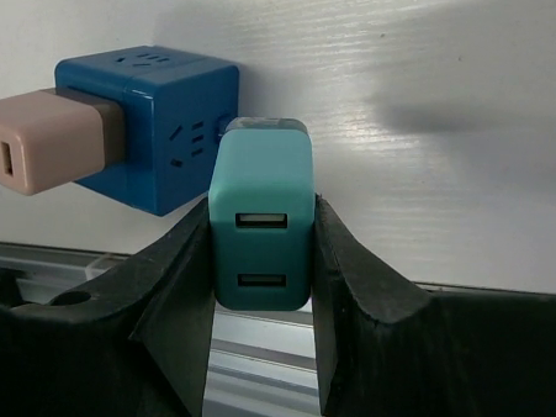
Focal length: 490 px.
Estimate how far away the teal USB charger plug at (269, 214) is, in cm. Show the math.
Actual span ≈ 2.5 cm
Edges: (210, 214), (313, 214)
Span in the image = 313 − 210 = 103 px
Depth = focal length × actual span ÷ span in the image = 490 × 2.5 ÷ 103 = 11.9 cm
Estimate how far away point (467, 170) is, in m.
0.194
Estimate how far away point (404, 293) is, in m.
0.078
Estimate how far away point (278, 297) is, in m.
0.078
